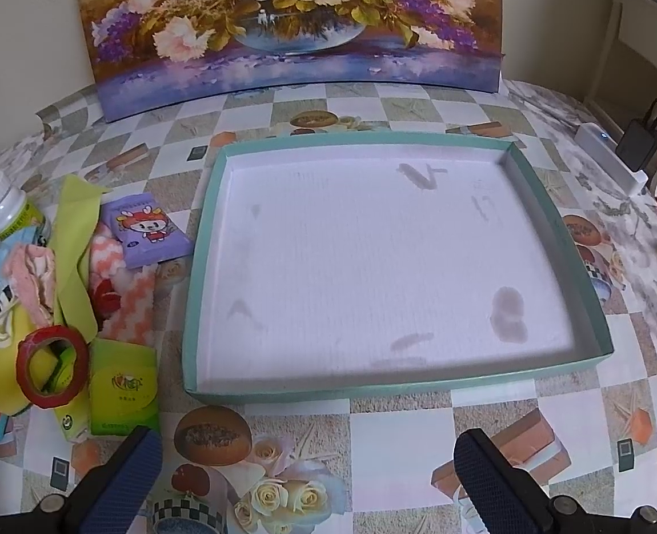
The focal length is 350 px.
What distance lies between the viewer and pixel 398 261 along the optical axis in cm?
26.1

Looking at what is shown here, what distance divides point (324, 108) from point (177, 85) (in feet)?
0.73

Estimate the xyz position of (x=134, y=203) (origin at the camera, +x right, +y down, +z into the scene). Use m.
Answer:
(-0.176, -0.065, 0.286)

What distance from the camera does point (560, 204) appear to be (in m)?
0.31

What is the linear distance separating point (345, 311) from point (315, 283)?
31mm

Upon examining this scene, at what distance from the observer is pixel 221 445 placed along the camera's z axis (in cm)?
18.9

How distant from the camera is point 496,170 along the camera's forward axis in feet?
1.07

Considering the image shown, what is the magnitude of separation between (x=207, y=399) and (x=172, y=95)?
0.44 metres

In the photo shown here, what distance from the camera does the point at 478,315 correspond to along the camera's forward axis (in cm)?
23.3

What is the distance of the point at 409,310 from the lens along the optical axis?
237mm

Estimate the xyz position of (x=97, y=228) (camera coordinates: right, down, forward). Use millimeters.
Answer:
(-182, -38, 237)

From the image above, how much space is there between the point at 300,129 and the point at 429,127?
0.14 meters

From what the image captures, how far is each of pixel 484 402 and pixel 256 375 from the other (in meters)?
0.15

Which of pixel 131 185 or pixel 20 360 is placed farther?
pixel 131 185

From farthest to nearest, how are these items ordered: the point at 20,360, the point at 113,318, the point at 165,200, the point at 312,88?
the point at 312,88
the point at 165,200
the point at 113,318
the point at 20,360

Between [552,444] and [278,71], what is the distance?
0.50 metres

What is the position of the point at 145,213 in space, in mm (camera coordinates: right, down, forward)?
(-157, -52, 275)

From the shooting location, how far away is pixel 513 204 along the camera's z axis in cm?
29.8

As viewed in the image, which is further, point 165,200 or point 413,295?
point 165,200

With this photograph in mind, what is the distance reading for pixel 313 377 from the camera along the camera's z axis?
21.2 centimetres

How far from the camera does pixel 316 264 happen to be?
261 mm

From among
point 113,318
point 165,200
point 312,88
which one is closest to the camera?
point 113,318

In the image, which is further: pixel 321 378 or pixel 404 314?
pixel 404 314
